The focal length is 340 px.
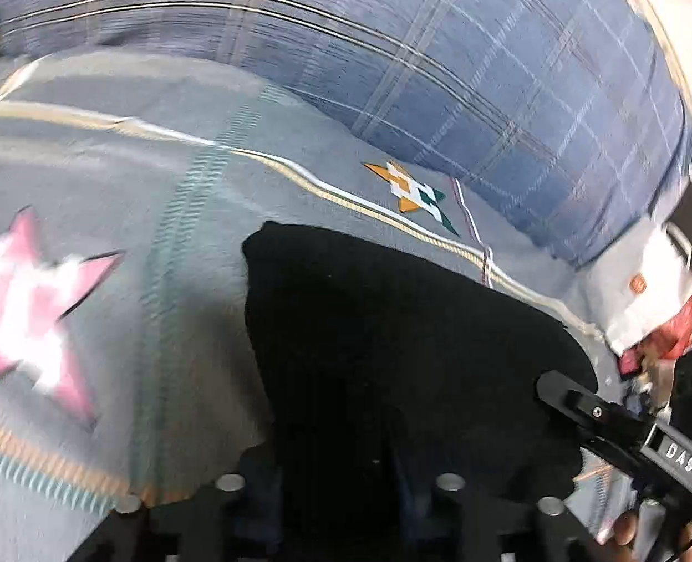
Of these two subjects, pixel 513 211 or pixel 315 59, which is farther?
pixel 513 211

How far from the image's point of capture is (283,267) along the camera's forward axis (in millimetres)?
153

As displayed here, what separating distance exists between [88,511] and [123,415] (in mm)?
43

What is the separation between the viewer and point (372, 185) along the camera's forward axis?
0.884 ft

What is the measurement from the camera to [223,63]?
256 millimetres

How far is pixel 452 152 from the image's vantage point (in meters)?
0.371

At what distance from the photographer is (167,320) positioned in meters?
0.132

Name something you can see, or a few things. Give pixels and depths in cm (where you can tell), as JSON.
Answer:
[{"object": "black pants", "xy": [392, 351]}, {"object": "bed", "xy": [126, 261], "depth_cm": 13.4}, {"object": "pink star", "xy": [21, 312]}]

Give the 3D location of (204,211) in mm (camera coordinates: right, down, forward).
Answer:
(-75, -39, 169)

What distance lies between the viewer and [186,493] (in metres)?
0.102

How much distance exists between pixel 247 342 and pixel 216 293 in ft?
0.090

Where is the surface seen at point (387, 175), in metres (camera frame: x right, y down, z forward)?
(0.038, -0.097, 0.300)

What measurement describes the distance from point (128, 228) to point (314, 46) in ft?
0.778

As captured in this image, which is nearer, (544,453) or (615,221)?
(544,453)

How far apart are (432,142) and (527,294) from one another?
0.197m

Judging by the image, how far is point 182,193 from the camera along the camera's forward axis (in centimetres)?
16.8

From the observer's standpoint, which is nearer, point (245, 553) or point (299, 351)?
point (245, 553)

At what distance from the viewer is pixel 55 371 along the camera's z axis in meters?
0.096
